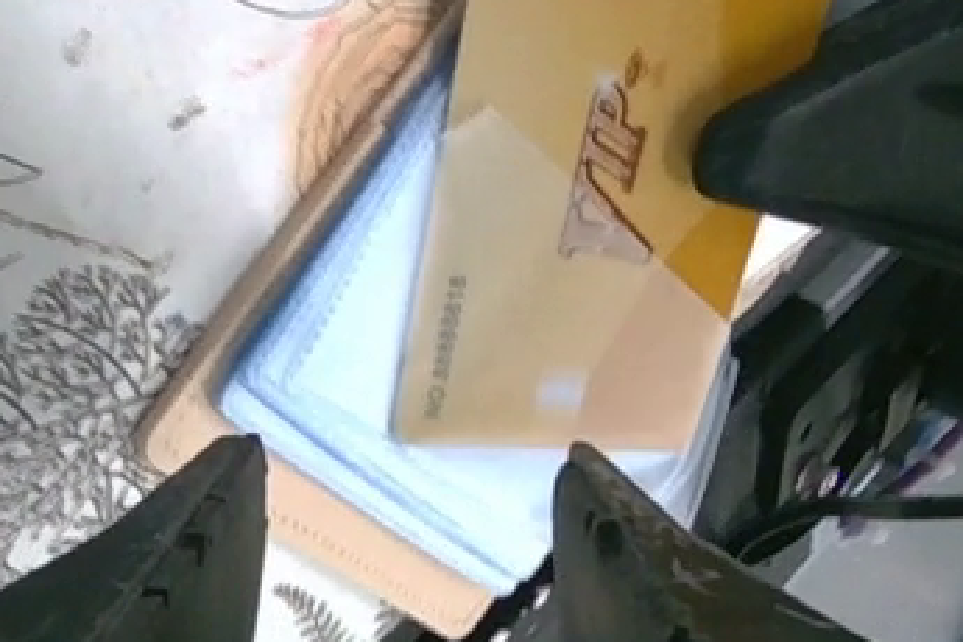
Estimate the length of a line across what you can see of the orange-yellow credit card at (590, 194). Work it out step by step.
Actual span ≈ 5.2 cm
Edge pixels: (440, 167), (756, 224)
Apparent span = √((756 − 440)² + (224 − 167)²) = 321 px
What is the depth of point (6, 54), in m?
0.129
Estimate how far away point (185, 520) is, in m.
0.111
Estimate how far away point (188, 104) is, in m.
0.150
